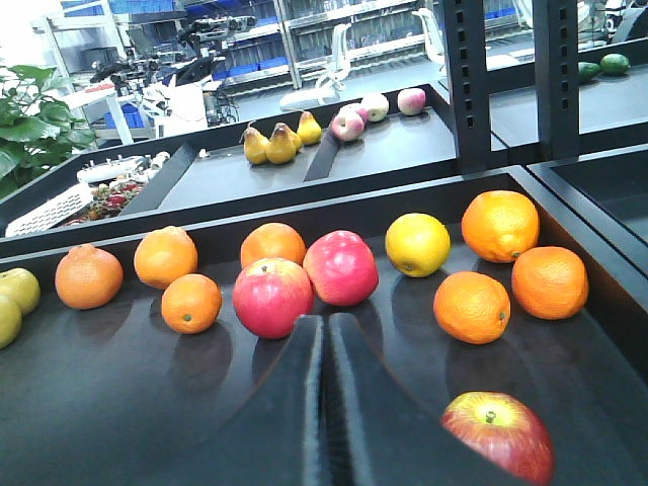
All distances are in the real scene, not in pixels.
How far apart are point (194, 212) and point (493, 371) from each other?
0.612m

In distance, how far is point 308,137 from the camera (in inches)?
55.65

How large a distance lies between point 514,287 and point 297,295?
0.238 meters

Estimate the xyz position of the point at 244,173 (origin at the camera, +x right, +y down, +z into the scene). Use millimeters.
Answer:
(-198, -142, 1295)

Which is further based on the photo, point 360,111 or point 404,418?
point 360,111

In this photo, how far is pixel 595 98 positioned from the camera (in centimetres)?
122.2

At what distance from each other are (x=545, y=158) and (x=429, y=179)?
18.5 cm

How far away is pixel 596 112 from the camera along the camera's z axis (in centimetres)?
111.8

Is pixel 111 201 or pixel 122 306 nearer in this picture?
pixel 122 306

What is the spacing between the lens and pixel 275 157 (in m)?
1.288

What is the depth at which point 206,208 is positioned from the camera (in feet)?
3.012

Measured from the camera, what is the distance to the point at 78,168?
5.243ft

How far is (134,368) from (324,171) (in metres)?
0.645

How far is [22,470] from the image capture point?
1.637ft

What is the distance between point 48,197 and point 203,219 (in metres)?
0.749

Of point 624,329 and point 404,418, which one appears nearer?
point 404,418

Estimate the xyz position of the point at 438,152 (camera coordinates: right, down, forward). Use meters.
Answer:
(0.265, -0.171, 1.127)

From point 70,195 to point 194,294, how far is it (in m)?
0.809

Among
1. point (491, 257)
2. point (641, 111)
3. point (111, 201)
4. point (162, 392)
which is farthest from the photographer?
point (111, 201)

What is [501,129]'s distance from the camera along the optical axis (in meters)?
0.947

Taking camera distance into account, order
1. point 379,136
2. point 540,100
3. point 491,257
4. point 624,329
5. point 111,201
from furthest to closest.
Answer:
point 379,136, point 111,201, point 540,100, point 491,257, point 624,329

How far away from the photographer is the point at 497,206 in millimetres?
623

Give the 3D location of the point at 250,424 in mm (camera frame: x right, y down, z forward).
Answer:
(-10, 28, 72)
